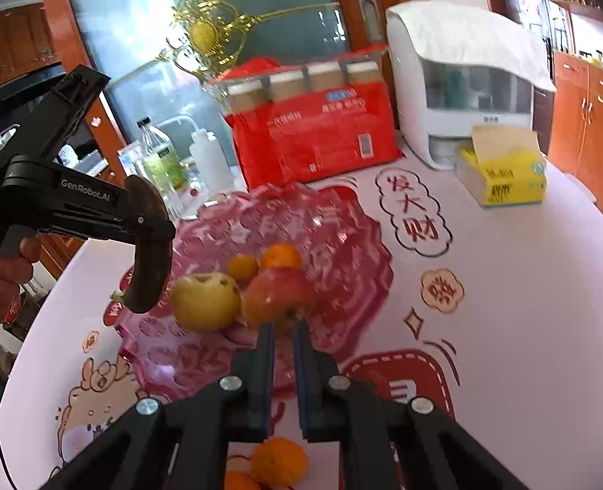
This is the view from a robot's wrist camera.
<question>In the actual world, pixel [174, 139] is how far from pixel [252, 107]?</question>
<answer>The distance is about 10.7 inches.</answer>
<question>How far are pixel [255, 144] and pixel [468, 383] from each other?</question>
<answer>They're about 16.7 inches apart.</answer>
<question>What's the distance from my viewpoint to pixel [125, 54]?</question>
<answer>I'd estimate 17.2 inches.</answer>
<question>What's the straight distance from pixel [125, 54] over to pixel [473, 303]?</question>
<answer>That's roughly 32.6 inches.</answer>
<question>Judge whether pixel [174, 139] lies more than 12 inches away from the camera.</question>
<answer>Yes</answer>
